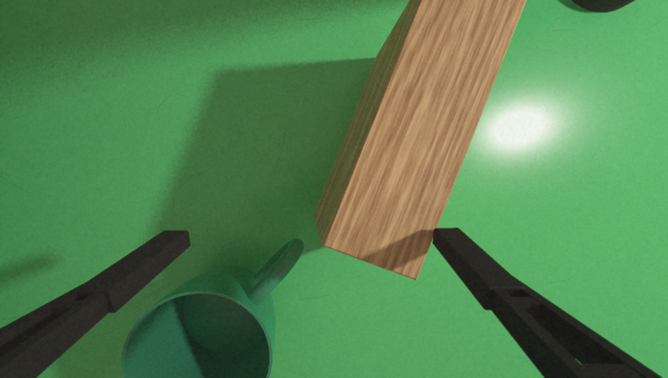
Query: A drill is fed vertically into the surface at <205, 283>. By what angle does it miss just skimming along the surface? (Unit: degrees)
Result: Approximately 2 degrees
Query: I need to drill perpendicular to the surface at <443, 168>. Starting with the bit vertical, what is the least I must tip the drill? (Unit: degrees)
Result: Approximately 0 degrees
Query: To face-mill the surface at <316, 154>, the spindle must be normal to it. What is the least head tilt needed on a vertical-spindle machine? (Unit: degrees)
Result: Approximately 0 degrees
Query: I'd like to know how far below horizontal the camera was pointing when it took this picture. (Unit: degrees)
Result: Approximately 83 degrees
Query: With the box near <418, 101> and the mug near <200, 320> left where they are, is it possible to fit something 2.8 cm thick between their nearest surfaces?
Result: No
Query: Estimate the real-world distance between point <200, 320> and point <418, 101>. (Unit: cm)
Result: Approximately 20.6 cm
